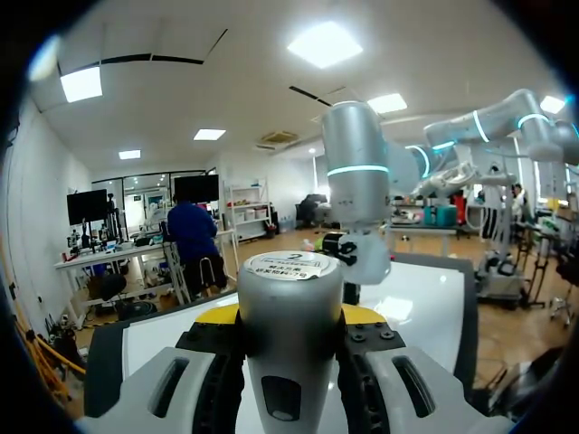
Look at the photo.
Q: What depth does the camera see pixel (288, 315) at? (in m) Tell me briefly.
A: Along the camera's viewing axis, pixel (288, 315) is 0.068 metres out.
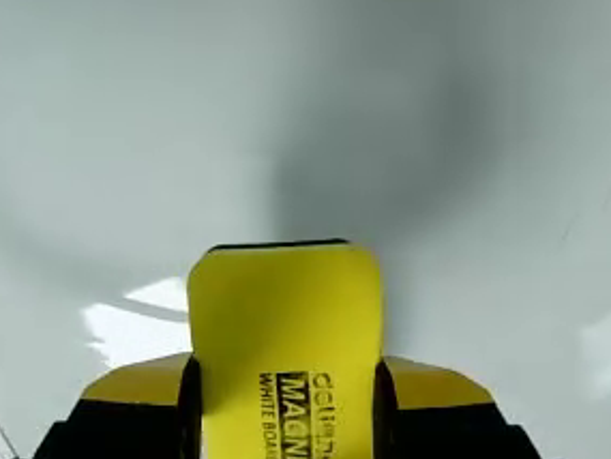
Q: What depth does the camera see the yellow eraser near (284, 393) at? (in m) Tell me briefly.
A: Along the camera's viewing axis, the yellow eraser near (284, 393) is 0.101 metres out.
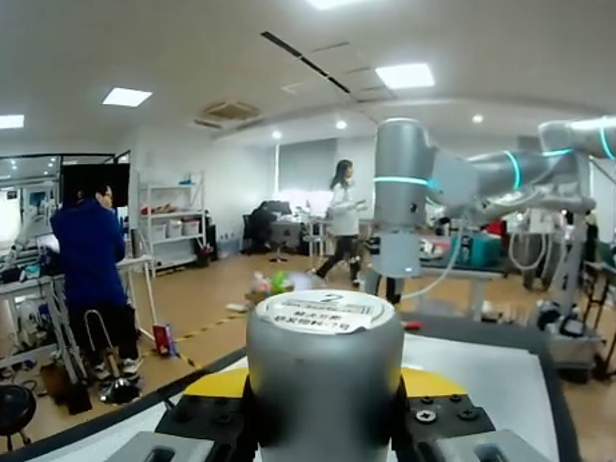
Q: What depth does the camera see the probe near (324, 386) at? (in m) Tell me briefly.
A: Along the camera's viewing axis, the probe near (324, 386) is 0.065 metres out.
